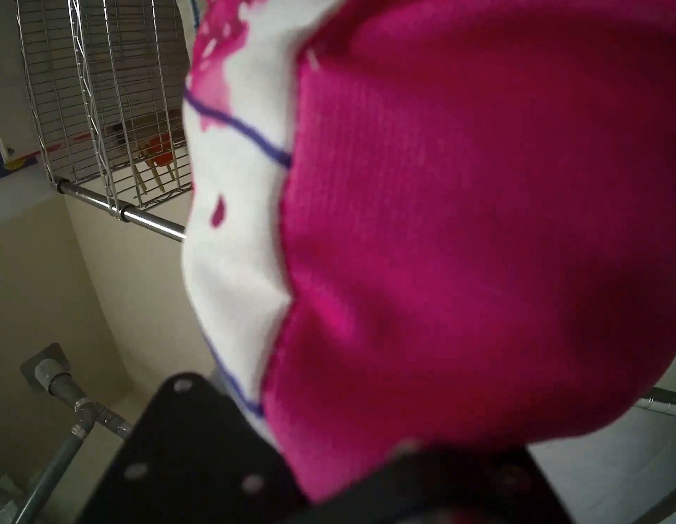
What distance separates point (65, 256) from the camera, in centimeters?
181.0
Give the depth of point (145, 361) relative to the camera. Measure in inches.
85.8
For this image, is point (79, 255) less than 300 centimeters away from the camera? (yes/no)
Yes
